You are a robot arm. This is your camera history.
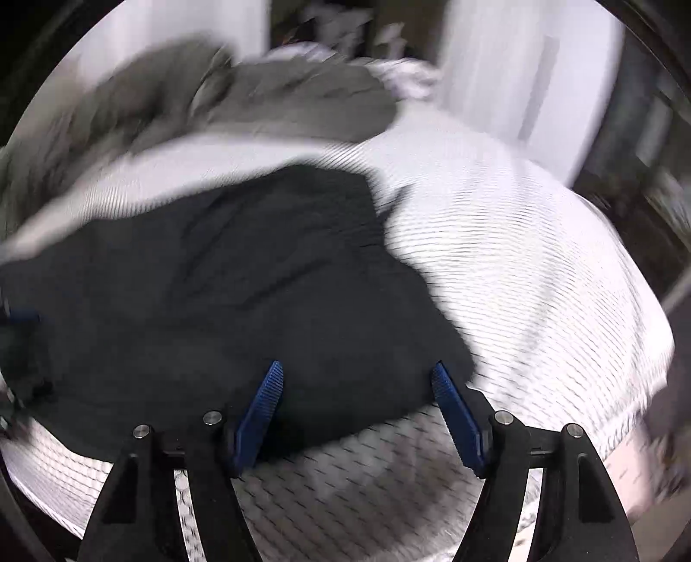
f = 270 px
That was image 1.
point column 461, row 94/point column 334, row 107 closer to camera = point column 334, row 107
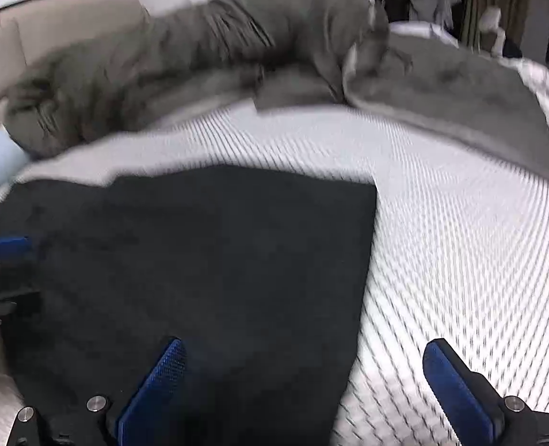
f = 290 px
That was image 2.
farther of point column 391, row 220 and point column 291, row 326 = point column 391, row 220
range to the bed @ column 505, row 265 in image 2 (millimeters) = 194
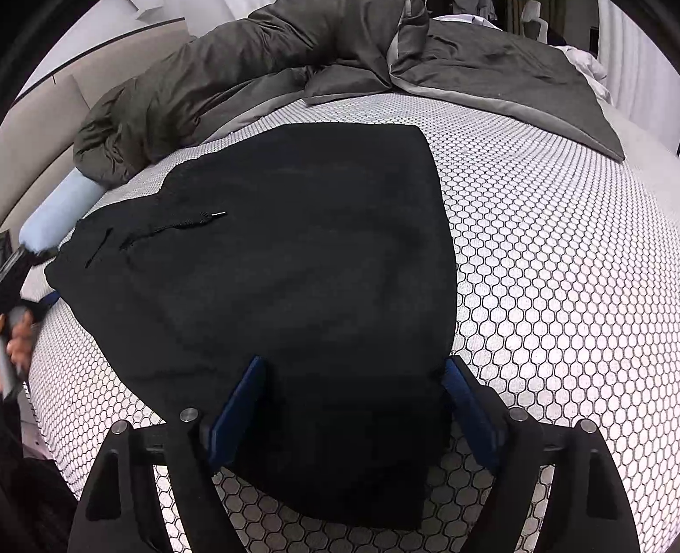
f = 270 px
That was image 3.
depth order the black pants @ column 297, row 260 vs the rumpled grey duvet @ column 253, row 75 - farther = rumpled grey duvet
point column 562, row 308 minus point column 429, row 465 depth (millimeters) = 20
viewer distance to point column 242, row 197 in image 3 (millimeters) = 245
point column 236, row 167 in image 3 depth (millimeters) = 275
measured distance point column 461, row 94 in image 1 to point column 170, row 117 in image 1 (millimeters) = 1615
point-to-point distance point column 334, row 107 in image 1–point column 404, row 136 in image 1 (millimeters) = 179
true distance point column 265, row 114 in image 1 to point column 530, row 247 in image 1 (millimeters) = 502
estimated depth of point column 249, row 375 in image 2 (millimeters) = 159
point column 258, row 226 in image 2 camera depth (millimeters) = 253
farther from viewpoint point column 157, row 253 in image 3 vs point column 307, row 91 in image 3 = point column 307, row 91 in image 3
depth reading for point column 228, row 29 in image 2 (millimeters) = 545
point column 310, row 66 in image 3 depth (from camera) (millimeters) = 460
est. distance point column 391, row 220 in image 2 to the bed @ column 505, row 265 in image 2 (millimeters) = 118
